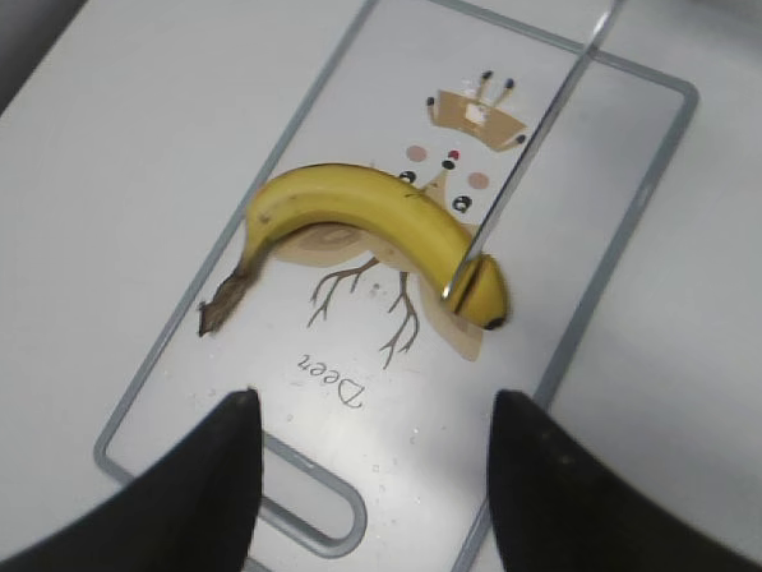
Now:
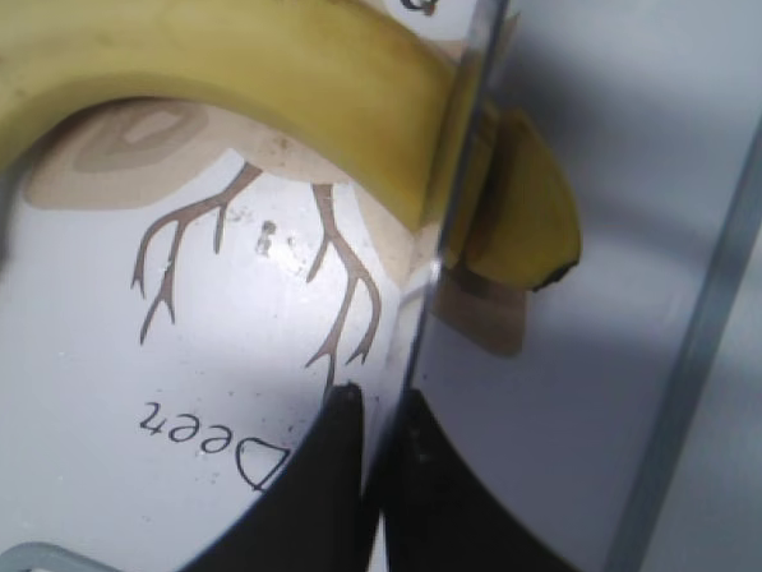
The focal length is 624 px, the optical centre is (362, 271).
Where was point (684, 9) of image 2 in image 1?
[565, 230]
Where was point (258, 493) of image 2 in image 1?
[345, 406]
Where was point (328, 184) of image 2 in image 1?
[407, 272]
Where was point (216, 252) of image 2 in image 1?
[351, 292]
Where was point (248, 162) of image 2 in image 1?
[374, 257]
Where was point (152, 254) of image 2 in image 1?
[323, 289]
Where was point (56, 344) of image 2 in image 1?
[269, 320]
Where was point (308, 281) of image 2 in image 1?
[389, 312]
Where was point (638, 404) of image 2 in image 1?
[526, 392]
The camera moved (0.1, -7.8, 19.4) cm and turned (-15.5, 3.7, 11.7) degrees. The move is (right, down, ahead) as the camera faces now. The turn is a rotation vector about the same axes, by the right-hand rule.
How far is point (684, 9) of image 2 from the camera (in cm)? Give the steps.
In image 1: (565, 230)
Lens distortion: small
Without the rotation = (565, 230) rotated by (15.5, -3.7, -11.7) degrees = (502, 17)
Shift in x = 502 − 684 = -182 px
Pixels from centre = 502 − 362 = 140 px
Depth = (focal length × move right − pixels from centre × move ahead) / shift = (624 × 0.1 − 140 × 19.4) / (-182) = (62.4 − 2716) / (-182) = -2653.6 / (-182) = 14.6 cm
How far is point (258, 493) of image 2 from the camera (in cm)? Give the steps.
In image 1: (345, 406)
Lens distortion: small
Without the rotation = (345, 406) rotated by (15.5, -3.7, -11.7) degrees = (316, 241)
Shift in y = 241 − 493 = -252 px
Pixels from centre = 241 − 271 = -30 px
Depth = (focal length × move down − pixels from centre × move ahead) / shift = (624 × (-7.8) − (-30) × 19.4) / (-252) = (-4867.2 − (-582)) / (-252) = -4285.2 / (-252) = 17.0 cm
